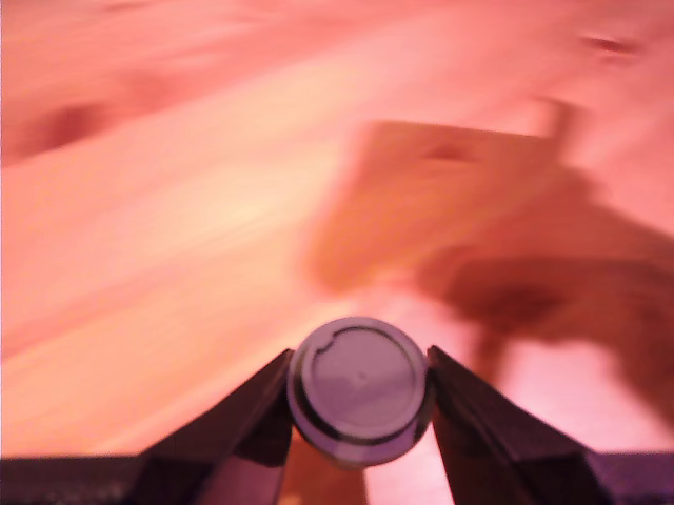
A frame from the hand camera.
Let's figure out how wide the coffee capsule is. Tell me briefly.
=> The true width of the coffee capsule is 3.2 centimeters.
